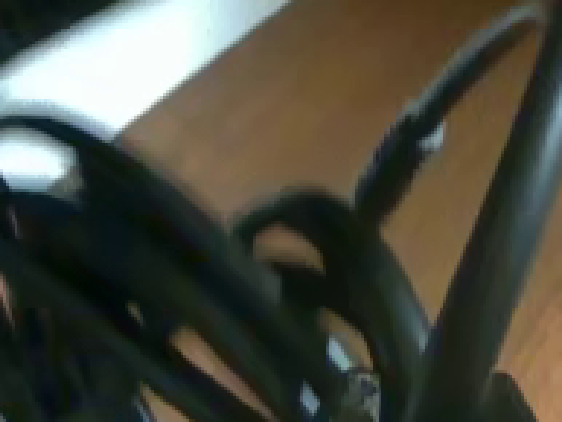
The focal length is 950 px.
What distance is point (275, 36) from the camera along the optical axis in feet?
3.125

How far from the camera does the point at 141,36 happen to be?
843mm

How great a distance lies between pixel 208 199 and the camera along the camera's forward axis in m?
0.779

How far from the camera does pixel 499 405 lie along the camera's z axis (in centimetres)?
8.5

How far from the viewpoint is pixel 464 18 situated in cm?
93.4

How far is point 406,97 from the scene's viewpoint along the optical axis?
0.844 meters

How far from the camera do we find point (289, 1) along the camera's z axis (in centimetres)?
100.2

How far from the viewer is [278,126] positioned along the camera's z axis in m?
0.837

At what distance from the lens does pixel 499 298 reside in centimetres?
9.1
